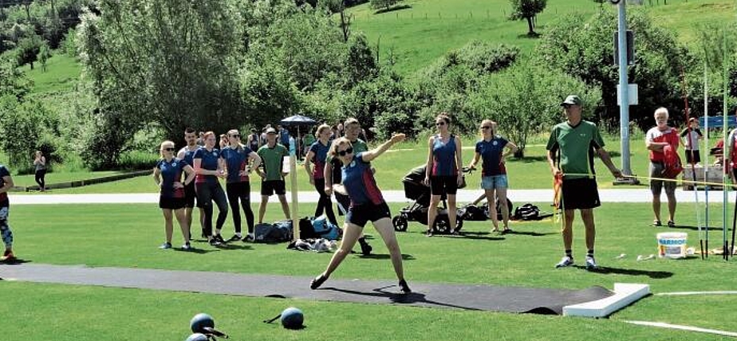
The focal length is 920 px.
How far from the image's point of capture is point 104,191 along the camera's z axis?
35638mm

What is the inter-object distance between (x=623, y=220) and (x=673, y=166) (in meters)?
2.13

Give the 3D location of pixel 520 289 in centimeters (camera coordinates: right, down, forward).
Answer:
(172, 135, 1044)

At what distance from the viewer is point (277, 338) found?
8.64 m

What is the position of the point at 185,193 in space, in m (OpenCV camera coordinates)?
(-3.35, 0.42, 16.92)

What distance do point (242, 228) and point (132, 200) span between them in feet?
35.6

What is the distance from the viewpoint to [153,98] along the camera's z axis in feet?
167

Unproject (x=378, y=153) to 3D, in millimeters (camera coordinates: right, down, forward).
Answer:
(112, -192, 10330)

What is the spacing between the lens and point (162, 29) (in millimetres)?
51227

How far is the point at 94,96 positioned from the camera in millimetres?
51894

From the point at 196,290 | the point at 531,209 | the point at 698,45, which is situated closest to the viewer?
the point at 196,290

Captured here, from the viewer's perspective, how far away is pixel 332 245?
1548 centimetres

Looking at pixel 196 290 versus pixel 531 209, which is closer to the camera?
pixel 196 290

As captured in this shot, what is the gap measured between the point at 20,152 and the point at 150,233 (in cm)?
3644

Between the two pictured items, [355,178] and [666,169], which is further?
[666,169]

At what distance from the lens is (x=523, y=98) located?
35900 mm

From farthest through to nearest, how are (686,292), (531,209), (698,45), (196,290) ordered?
(698,45) → (531,209) → (196,290) → (686,292)

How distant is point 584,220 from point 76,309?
246 inches

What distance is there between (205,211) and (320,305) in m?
7.47

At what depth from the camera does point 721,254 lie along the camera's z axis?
12284mm

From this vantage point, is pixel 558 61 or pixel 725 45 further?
pixel 558 61

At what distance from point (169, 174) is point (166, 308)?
237 inches

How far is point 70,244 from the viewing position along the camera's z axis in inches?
716
